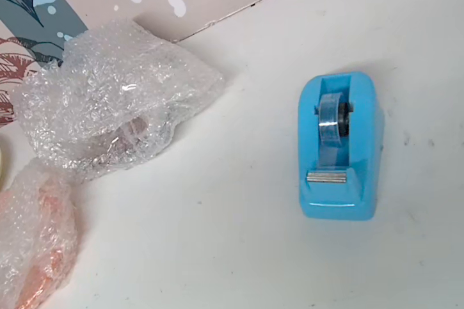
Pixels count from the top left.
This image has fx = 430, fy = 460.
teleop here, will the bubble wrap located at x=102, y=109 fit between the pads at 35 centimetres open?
Yes.
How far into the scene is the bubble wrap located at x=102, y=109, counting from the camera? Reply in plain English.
Its depth is about 41.2 centimetres.
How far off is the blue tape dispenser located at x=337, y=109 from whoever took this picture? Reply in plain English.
Its depth is about 30.8 centimetres.
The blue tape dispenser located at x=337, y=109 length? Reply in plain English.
Approximately 10.4 centimetres.
